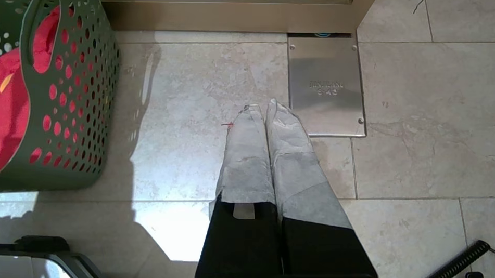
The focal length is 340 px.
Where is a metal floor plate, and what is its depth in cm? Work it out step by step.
Pixel: (326, 87)
Endpoints: (325, 36), (327, 137)
Apparent size = sqrt((327 - 325)^2 + (137 - 36)^2) = 101 px
Actual size ≈ 23.3 cm
Depth = focal length * actual size / apparent size = 340 * 23.3 / 101 = 78.4 cm
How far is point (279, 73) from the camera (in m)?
0.74
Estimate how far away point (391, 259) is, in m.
0.66
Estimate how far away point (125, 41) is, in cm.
75.5
